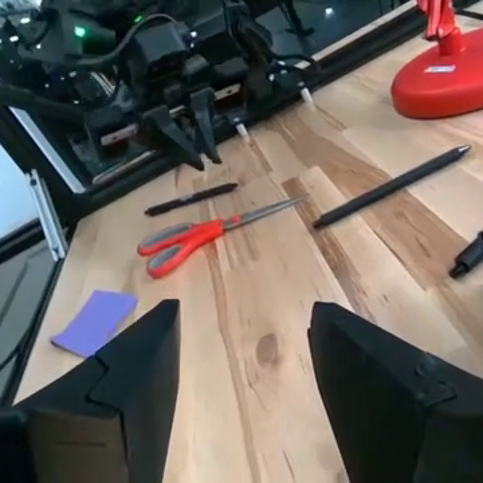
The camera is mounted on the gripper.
Is the gap between the fingertips and the dark pen at (230, 187) smaller than 25 cm?
no
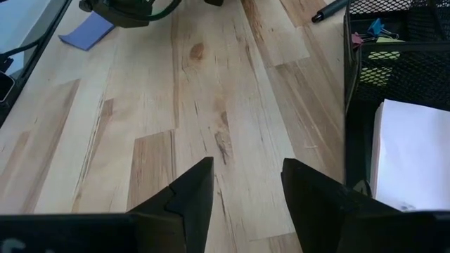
Is the gap between the fingertips and the organizer at (397, 70) smaller than 20 cm?
yes
